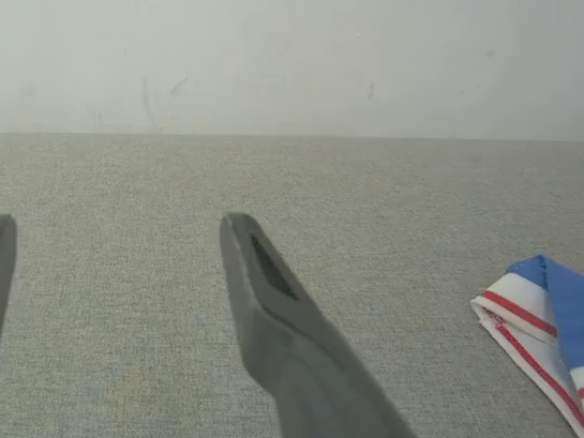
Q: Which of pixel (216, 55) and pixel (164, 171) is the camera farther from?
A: Pixel (216, 55)
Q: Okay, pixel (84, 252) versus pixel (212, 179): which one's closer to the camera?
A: Pixel (84, 252)
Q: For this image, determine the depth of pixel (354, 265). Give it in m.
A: 0.334 m
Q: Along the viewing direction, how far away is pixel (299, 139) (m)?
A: 0.474 m
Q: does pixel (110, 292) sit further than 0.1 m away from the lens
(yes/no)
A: Yes
